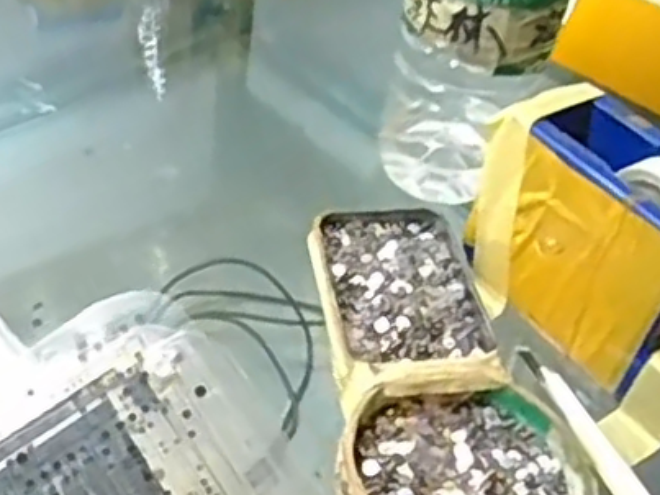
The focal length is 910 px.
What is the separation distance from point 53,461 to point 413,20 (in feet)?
0.80

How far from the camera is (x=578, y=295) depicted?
36.3cm

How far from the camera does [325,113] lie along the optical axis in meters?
0.82

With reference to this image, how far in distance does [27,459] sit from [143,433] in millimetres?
30

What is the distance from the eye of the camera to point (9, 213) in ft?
2.25

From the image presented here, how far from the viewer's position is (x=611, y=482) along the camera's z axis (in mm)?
337

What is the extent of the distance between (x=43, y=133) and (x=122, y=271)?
25.1cm

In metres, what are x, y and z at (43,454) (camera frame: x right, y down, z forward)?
(-0.073, 0.053, 0.227)

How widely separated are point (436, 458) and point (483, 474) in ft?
0.05

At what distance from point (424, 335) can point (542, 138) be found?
0.288ft

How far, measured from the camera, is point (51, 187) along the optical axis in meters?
0.70

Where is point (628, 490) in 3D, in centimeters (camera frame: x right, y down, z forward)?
(10.2, 8.4, 33.4)

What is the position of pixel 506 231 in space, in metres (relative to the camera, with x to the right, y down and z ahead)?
(0.070, -0.007, 0.382)

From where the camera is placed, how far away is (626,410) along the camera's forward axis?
0.36 meters

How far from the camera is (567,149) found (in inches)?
13.58

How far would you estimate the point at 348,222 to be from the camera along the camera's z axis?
0.41 metres

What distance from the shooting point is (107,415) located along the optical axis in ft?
0.76
